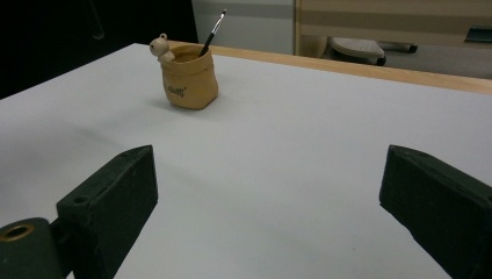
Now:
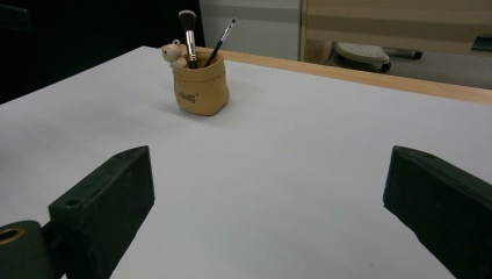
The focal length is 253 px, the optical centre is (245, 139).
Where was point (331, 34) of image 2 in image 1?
[326, 29]
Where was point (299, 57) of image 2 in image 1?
[294, 52]
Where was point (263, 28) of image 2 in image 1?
[258, 24]
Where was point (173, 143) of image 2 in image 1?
[162, 137]
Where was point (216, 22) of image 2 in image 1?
[209, 20]
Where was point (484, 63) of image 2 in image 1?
[478, 55]
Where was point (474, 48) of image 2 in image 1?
[467, 40]
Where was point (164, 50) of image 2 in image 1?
[151, 44]
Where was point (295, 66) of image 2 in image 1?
[286, 60]
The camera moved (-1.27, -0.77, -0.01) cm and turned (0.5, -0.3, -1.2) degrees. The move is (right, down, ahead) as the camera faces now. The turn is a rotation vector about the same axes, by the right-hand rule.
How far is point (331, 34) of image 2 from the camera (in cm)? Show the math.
Match in image 1: (326, 29)
Lens distortion: small
Corrected for the turn = (326, 29) rotated by (-0.5, 0.3, 1.2) degrees = (329, 33)
Parallax in x = 329 − 331 = -2 px, too small to triangulate
Depth by eye ≈ 144.1 cm
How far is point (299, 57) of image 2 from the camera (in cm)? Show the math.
Match in image 1: (294, 52)
Lens distortion: small
Corrected for the turn = (294, 52) rotated by (-0.5, 0.3, 1.2) degrees = (297, 55)
Parallax in x = 297 − 299 = -2 px, too small to triangulate
Depth by eye ≈ 157.7 cm
